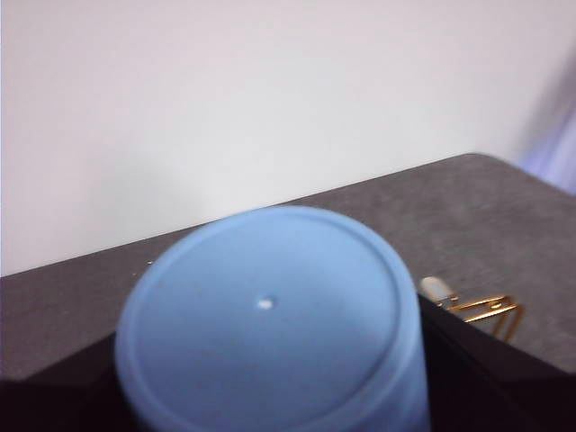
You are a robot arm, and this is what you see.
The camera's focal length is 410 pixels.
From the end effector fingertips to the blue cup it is 6.2 cm.
